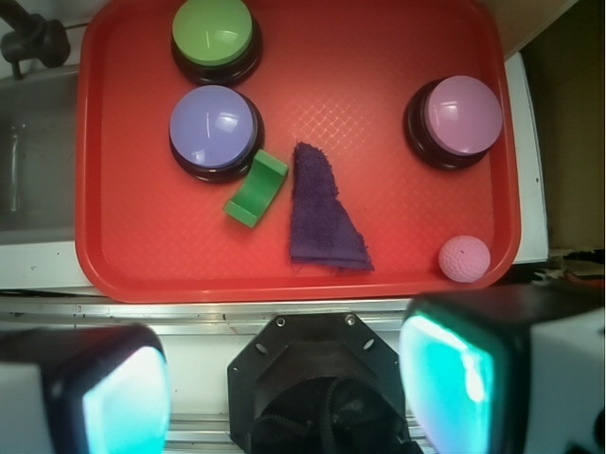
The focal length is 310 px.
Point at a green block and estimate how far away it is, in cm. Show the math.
Location: (256, 189)
Opposite edges: (238, 220), (276, 158)
Apparent size = √((276 − 238)² + (220 − 158)²) = 73 px
Real size ≈ 6.1 cm
Depth = focal length × real size ÷ apparent size = 310 × 6.1 ÷ 73 = 25.9 cm
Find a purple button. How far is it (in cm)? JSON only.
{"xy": [213, 129], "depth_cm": 25.8}
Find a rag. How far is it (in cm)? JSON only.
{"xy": [322, 213], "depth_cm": 27.7}
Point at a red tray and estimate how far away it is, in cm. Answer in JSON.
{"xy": [379, 57], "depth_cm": 29.6}
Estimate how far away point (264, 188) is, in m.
0.279
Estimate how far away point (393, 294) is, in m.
0.281
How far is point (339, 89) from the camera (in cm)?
29.4
